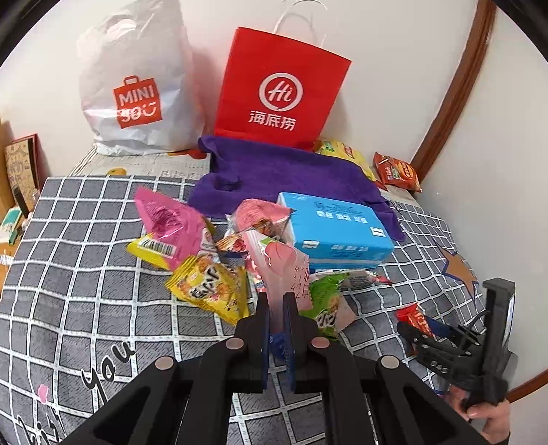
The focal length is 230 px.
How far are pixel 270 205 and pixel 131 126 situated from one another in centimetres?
31.3

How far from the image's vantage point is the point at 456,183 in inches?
21.72

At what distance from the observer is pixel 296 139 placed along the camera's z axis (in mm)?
467

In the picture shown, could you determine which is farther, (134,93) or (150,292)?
(134,93)

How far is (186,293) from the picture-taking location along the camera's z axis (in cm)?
18.0

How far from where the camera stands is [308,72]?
1.185 feet

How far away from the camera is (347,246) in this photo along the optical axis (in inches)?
10.07

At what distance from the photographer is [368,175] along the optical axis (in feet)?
1.82

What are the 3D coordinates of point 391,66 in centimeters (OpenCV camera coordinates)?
(31.6, -43.9, 44.7)

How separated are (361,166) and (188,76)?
0.46 meters

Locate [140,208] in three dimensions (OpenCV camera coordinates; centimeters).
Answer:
(-14.1, -1.7, 20.8)

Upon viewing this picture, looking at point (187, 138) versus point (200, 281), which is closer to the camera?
point (200, 281)

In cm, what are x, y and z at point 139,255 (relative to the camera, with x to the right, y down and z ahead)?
(-12.8, 2.8, 18.5)

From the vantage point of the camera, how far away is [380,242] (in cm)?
27.3

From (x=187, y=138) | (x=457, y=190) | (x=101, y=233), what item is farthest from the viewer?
(x=457, y=190)

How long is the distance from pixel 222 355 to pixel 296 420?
0.498ft

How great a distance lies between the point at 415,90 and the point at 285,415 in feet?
2.63

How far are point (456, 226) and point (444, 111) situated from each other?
39.1cm

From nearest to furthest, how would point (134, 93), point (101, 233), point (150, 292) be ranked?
point (150, 292), point (101, 233), point (134, 93)

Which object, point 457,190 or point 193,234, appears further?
point 457,190

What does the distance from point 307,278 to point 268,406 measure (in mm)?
119

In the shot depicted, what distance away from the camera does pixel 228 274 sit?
19.6cm

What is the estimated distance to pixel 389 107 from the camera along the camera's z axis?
1.787 feet
